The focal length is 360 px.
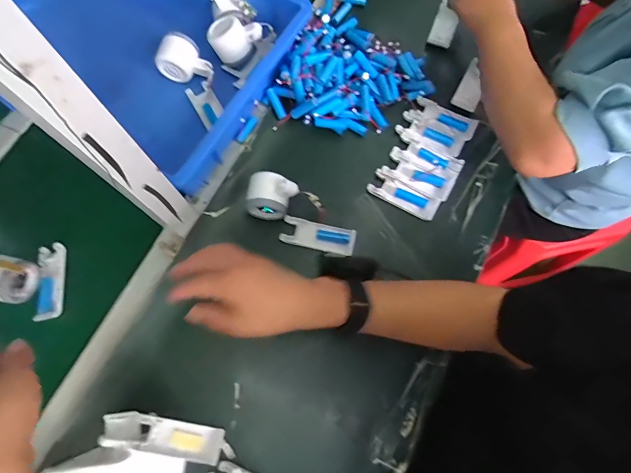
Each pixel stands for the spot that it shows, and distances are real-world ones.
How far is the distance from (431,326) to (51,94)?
418 millimetres

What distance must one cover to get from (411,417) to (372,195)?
31.6cm

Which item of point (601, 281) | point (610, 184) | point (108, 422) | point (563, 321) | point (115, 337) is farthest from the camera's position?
point (610, 184)

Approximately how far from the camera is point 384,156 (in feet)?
1.907

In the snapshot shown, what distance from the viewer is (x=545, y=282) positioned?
1.160 ft

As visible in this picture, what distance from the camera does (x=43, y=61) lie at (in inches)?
9.38

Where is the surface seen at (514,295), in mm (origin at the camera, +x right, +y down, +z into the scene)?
(209, 62, 379)

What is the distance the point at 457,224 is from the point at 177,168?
1.436ft

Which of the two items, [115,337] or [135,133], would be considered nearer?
[115,337]

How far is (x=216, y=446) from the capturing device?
0.455 m

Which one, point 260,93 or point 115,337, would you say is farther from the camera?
point 260,93

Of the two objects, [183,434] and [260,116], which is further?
[260,116]

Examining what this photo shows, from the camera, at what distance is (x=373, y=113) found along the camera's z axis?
591 millimetres

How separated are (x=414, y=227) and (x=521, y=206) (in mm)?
328

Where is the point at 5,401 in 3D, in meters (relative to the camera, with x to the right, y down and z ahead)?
(-0.243, 0.130, 0.285)

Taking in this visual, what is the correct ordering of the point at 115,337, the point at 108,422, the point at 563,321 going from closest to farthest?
the point at 563,321
the point at 108,422
the point at 115,337

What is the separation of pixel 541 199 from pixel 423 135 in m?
0.301

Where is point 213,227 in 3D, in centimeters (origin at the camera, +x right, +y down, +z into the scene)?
(-15.1, -1.3, 53.7)

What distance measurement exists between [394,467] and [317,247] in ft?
0.974

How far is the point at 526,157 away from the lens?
472mm

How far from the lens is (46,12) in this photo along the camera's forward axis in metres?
0.662

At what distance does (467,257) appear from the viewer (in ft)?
1.745

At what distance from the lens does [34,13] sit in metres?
0.663
